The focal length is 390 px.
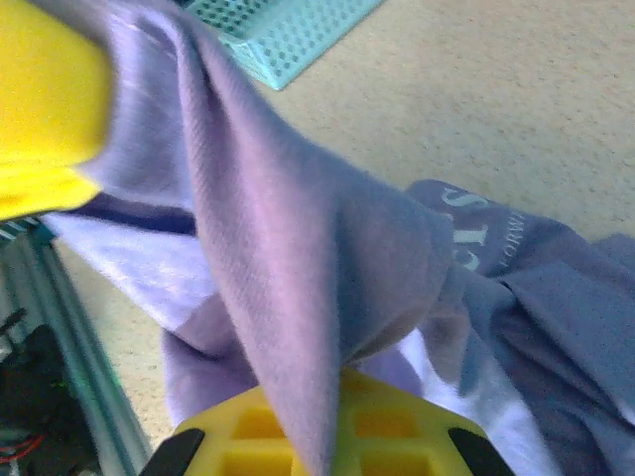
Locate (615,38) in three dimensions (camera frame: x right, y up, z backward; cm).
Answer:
(28.1, 19.3, -36.5)

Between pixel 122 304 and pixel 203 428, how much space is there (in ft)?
1.366

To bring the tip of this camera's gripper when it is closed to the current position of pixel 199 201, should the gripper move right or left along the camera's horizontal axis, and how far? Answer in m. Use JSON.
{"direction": "left", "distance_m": 0.019}

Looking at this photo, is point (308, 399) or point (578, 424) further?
point (578, 424)

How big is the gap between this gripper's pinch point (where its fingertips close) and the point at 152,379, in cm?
32.7

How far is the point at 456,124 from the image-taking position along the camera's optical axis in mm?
384

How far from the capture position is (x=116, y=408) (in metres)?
0.364

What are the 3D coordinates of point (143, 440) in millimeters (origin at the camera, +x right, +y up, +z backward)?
(-154, -174, -336)

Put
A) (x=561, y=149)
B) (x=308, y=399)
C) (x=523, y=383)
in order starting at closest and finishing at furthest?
(x=308, y=399) → (x=523, y=383) → (x=561, y=149)

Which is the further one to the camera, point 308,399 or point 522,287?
point 522,287

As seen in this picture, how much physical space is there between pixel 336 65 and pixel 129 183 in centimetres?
49.7

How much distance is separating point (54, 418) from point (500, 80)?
551mm

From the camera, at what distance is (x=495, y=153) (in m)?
0.351

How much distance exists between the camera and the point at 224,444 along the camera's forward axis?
0.195 feet

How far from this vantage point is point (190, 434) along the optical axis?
62mm

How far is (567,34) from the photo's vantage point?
38.9 centimetres

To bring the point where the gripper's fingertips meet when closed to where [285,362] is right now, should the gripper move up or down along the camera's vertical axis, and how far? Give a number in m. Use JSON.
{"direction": "up", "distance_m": 0.017}

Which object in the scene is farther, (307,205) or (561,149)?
(561,149)

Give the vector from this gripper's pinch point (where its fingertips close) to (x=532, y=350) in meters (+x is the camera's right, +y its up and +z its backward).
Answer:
(0.118, -0.026, -0.123)

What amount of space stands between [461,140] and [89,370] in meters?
0.442

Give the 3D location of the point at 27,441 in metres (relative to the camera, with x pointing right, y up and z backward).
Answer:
(-0.268, -0.184, -0.353)

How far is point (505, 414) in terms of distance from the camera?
0.179 m

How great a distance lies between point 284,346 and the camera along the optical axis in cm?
5.8

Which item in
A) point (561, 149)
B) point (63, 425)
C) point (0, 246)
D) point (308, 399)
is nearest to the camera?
point (308, 399)

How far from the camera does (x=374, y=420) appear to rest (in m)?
0.072

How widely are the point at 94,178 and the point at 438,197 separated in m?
0.264

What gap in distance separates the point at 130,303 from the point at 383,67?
0.401 m
